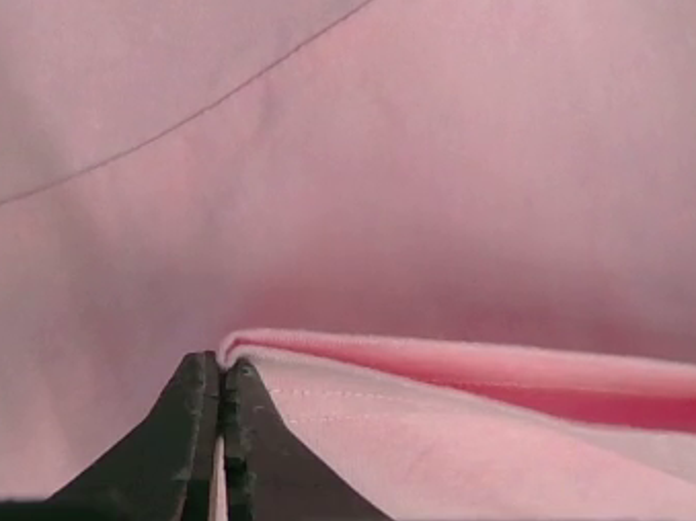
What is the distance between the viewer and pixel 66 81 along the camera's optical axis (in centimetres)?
18.0

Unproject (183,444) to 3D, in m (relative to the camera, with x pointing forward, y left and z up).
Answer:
(0.099, 0.021, -0.023)

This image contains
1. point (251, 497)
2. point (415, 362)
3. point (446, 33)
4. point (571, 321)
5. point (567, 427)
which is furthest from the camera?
point (571, 321)

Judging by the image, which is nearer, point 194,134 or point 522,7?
point 194,134

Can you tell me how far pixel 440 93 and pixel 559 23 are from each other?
0.120ft

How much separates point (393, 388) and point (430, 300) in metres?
0.051

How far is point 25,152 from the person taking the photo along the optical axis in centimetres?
17.9

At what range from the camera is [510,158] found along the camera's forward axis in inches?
8.47

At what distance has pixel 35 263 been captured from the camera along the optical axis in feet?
0.599

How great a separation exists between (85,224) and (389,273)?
3.05 inches

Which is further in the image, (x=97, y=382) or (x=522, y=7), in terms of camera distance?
(x=522, y=7)

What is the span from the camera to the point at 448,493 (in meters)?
0.188

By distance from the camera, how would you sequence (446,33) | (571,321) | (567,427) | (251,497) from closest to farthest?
(251,497)
(567,427)
(446,33)
(571,321)

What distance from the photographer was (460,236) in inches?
8.41

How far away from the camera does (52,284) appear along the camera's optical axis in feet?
0.605

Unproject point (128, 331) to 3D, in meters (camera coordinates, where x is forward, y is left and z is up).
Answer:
(0.191, 0.054, -0.017)

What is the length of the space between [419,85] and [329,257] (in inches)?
1.91

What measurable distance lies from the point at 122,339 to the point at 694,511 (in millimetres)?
156

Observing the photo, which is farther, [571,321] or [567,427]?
[571,321]

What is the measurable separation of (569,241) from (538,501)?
6.9 centimetres

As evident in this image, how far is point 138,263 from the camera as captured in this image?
0.623ft

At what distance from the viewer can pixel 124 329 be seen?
191 mm

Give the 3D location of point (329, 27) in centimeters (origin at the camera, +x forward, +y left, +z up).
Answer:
(19.7, 0.5, 5.7)
